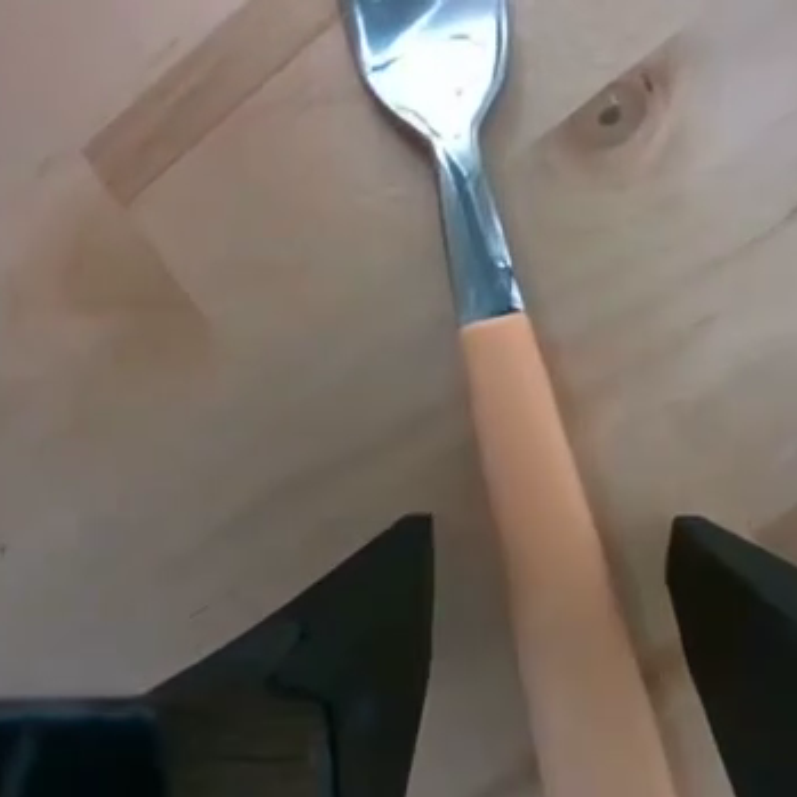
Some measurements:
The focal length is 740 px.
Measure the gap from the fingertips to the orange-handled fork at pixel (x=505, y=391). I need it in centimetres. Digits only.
2.4
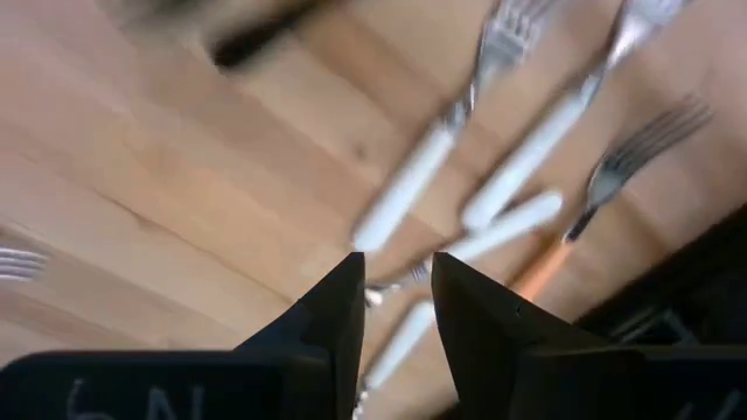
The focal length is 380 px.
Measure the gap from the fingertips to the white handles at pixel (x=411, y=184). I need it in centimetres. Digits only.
9.3
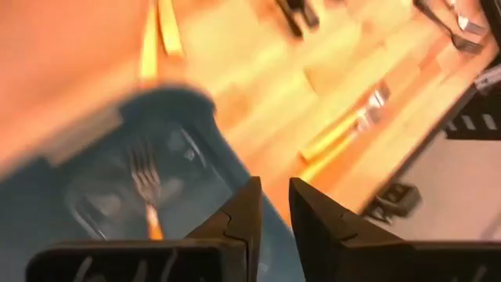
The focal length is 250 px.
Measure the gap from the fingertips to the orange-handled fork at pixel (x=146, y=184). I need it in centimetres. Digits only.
22.6
